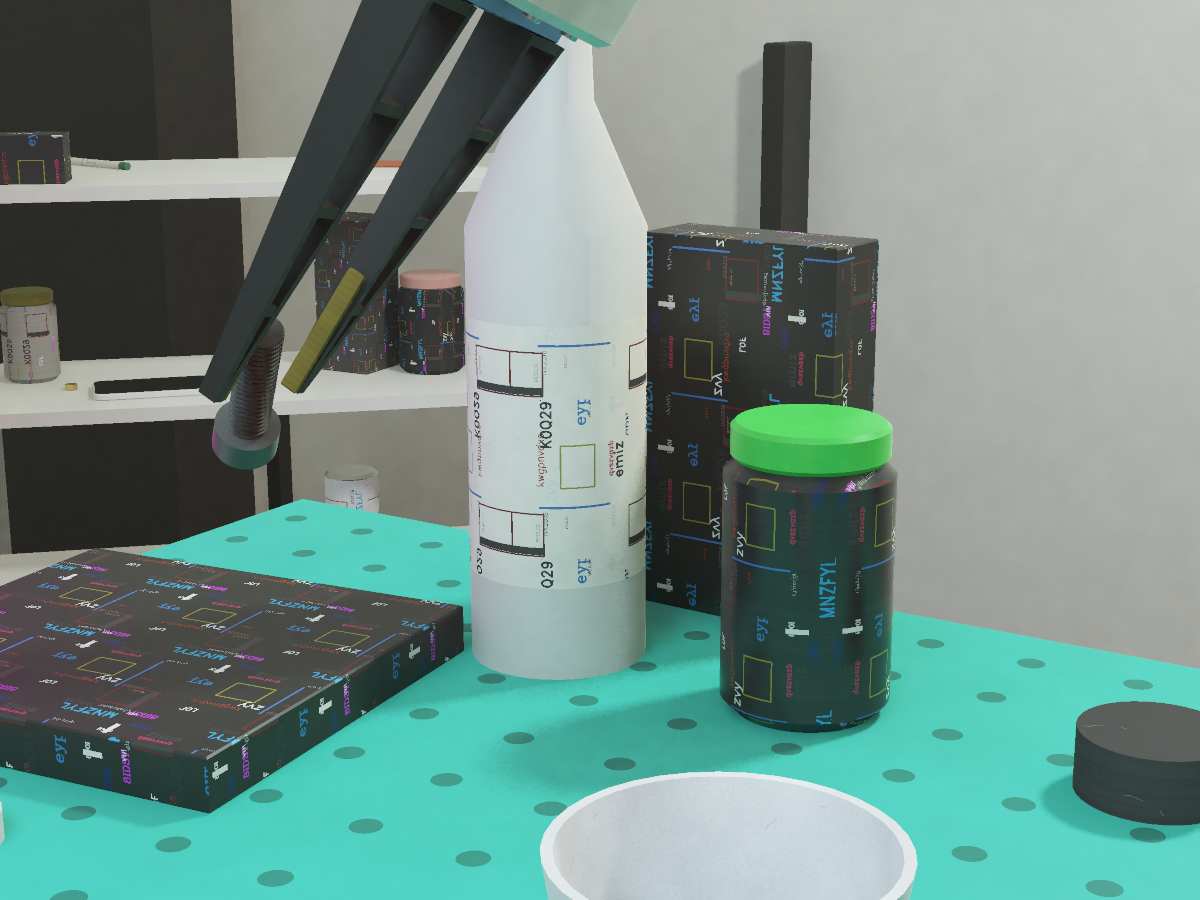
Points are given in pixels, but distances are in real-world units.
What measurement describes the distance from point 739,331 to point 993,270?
2.467 m

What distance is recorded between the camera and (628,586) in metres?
0.797

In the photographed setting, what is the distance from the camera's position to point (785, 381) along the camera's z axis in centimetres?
82.3

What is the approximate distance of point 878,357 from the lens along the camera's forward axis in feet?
11.020

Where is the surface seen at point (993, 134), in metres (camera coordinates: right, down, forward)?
(0.659, -0.528, 3.159)

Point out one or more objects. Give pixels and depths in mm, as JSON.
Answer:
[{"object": "jar", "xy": [808, 566], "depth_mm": 713}, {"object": "bolt", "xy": [251, 409], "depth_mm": 520}]

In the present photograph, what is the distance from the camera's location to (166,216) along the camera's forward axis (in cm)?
304.3

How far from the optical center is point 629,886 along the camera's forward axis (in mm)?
490

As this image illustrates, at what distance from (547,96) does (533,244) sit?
6.1cm

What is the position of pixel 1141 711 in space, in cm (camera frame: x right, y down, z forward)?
(19.9, 9.6, 69.4)

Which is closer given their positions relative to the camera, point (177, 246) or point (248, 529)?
point (248, 529)

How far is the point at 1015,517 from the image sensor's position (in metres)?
3.280

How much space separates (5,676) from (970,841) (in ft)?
1.223

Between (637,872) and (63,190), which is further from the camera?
(63,190)

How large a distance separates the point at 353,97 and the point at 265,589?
419 millimetres

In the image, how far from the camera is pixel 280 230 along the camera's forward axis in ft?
1.558

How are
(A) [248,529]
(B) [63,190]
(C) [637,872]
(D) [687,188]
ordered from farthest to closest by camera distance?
1. (D) [687,188]
2. (B) [63,190]
3. (A) [248,529]
4. (C) [637,872]

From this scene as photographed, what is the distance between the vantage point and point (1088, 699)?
0.770m
